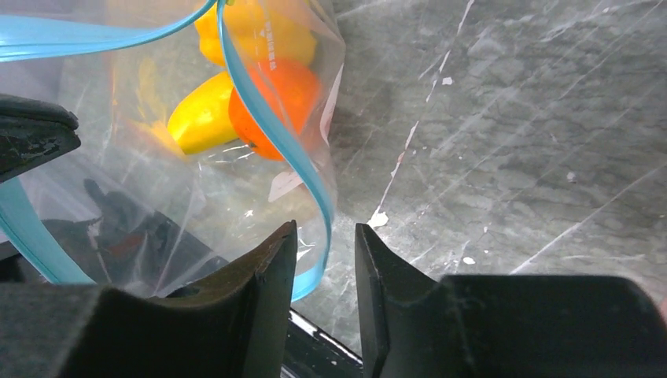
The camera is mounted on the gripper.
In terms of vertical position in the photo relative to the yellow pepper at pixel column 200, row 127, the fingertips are further down.
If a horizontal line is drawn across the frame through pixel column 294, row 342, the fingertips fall above it.
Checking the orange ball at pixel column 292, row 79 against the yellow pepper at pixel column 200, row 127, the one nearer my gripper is the orange ball.
